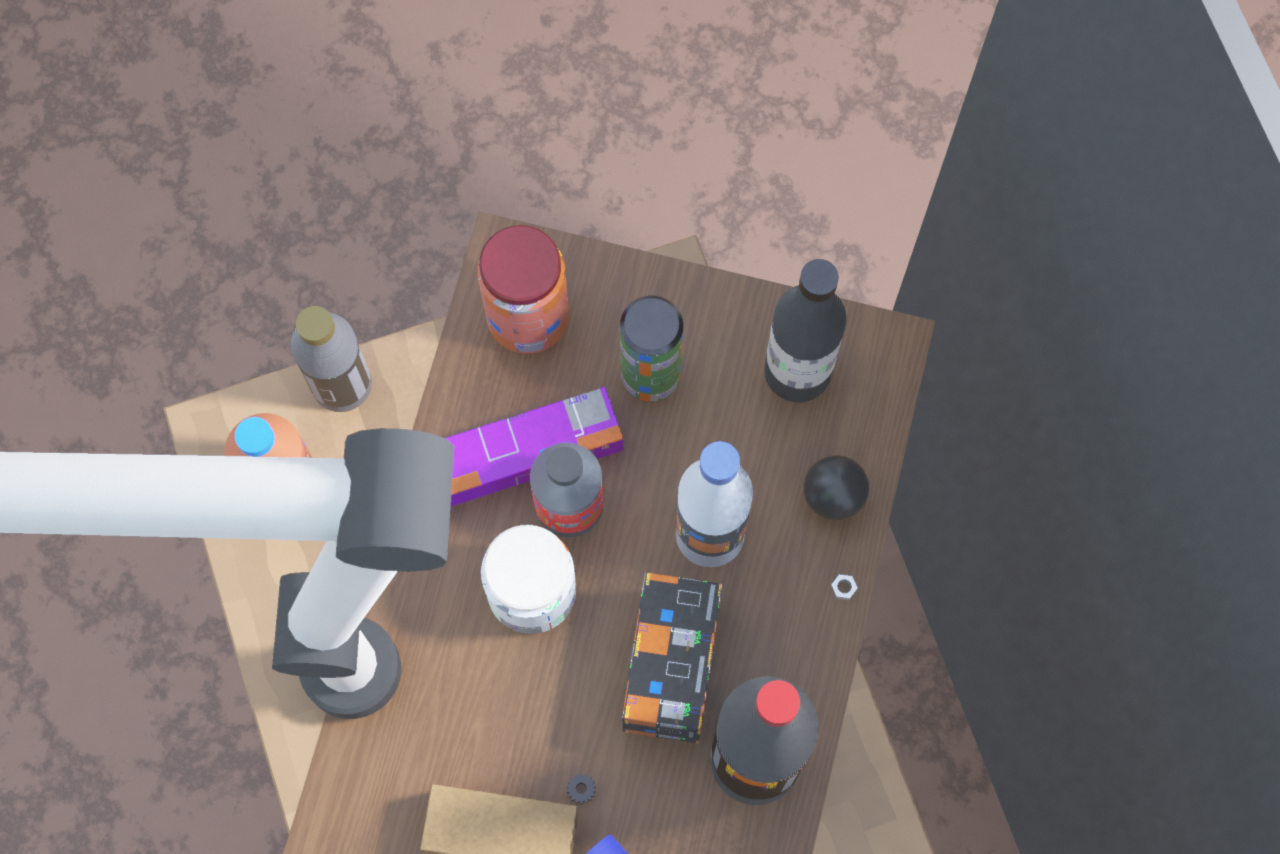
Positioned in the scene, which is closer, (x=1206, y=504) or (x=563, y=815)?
(x=1206, y=504)

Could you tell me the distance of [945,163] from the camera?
75.31 inches

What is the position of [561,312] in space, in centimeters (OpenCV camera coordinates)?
(-6.8, -9.9, 176.0)

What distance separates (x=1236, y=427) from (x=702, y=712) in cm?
48.5

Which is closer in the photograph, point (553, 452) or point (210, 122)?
point (553, 452)

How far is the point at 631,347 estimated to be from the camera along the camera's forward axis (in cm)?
167.6

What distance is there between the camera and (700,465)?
154.6cm

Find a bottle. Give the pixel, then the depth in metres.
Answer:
(713, 507), 1.600 metres

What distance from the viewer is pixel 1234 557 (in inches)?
59.64

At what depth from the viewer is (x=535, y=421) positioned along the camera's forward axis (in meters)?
1.756

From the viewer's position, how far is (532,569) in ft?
5.437

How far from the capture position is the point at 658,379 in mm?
1737

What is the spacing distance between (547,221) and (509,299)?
1.168m

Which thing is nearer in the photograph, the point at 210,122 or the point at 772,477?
the point at 772,477

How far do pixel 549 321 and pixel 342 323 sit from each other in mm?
179

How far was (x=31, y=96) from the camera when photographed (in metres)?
2.897

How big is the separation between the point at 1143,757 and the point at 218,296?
1.470m

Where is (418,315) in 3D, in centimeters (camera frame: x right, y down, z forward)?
(-30.6, -15.4, 280.0)
